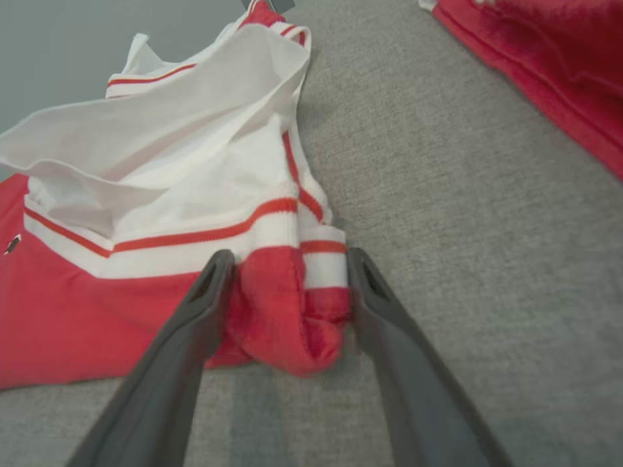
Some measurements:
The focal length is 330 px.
Prompt: Compare the garment at column 53, row 313 with the red cloth at column 581, row 81: which one is closer to the camera?
a. the red cloth
b. the garment
Response: a. the red cloth

Prompt: How far is pixel column 566, row 336 from me, looking through this camera?
a. 7 centimetres
b. 2 centimetres
c. 4 centimetres
d. 13 centimetres
Response: a. 7 centimetres

Prompt: Which is closest to the camera between pixel column 491, row 102 and pixel column 204, row 37?
a. pixel column 491, row 102
b. pixel column 204, row 37
Response: a. pixel column 491, row 102

Prompt: distance from camera to pixel column 46, row 289?
a. 14 centimetres
b. 23 centimetres
Response: a. 14 centimetres

Prompt: Is it the case that pixel column 424, row 373 lies farther from the camera than pixel column 6, row 73?
a. No
b. Yes
Response: a. No

Prompt: How far is pixel column 201, row 324 from me, looking through this camera?
a. 7 centimetres
b. 5 centimetres
Response: a. 7 centimetres

Prompt: Distance of the garment at column 53, row 313 relative to the red cloth at column 581, row 81?
a. 20 centimetres
b. 39 centimetres
c. 75 centimetres
d. 144 centimetres
Response: a. 20 centimetres

